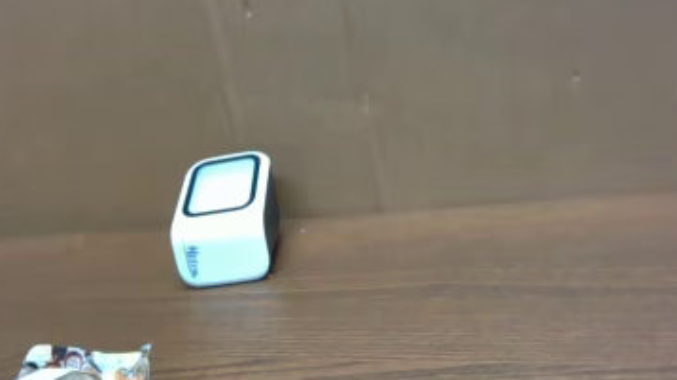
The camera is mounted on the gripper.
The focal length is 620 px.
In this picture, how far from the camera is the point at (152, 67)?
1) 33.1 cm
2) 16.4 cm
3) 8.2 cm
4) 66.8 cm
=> 4
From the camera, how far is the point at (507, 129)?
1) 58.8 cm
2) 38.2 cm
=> 1
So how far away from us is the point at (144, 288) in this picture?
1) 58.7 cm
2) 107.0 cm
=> 1
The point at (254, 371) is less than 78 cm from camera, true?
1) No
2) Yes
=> 2
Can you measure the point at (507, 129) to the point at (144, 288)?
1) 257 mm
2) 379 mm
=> 2
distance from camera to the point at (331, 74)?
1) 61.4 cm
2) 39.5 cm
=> 1
